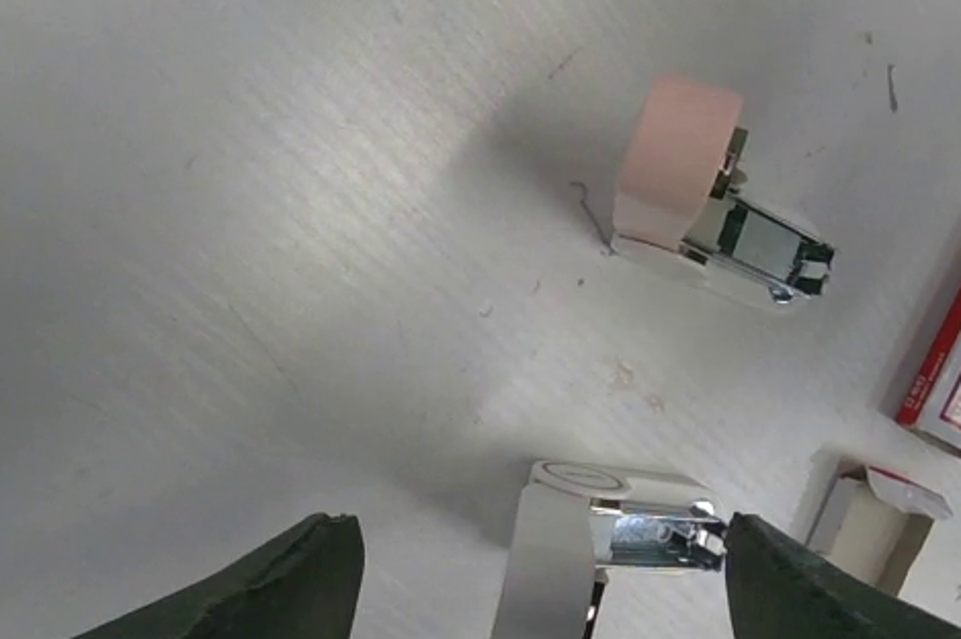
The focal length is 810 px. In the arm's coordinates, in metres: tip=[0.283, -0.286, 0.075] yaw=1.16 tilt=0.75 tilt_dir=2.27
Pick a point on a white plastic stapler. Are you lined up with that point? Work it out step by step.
White plastic stapler: pixel (589, 558)
Spot straight below the gripper: (538, 529)
Gap right in the picture ~ 0.006 m
Gap up in the picture ~ -0.004 m
Picture right, in the arm's axes = (cos(yaw), sin(yaw)) = (cos(1.16), sin(1.16)) = (0.399, 0.917)
Picture up, in the arm's axes = (-sin(yaw), cos(yaw)) = (-0.917, 0.399)
Move = gap right * picture right + gap up * picture up = 0.006 * (0.399, 0.917) + (-0.004) * (-0.917, 0.399) = (0.006, 0.004) m
Goal = tip + move = (0.283, -0.286) + (0.006, 0.004) = (0.289, -0.282) m
Length of the move = sqrt(0.006**2 + 0.004**2) = 0.007 m
Lined up (within 0.02 m)? 0.007 < 0.02, so yes
